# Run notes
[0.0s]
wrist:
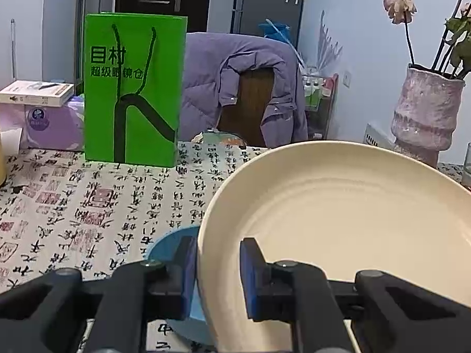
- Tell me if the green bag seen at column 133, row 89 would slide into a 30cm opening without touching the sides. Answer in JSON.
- {"answer": true}
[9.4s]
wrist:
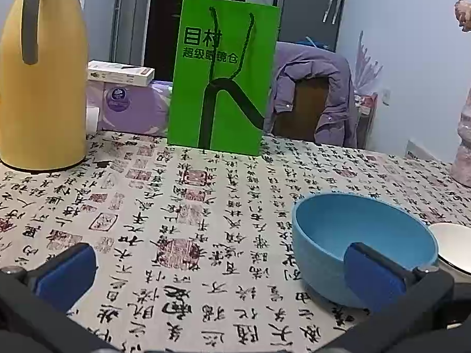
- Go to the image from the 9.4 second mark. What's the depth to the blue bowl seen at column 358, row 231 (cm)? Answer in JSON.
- {"answer_cm": 41.4}
